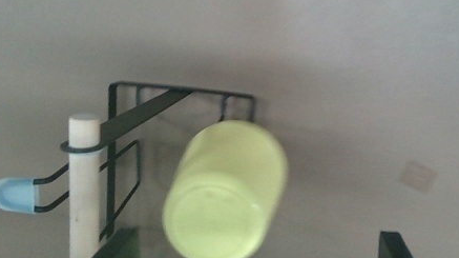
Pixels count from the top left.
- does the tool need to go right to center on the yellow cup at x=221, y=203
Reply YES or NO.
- NO
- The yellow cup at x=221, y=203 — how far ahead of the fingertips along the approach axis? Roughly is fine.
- 4 centimetres
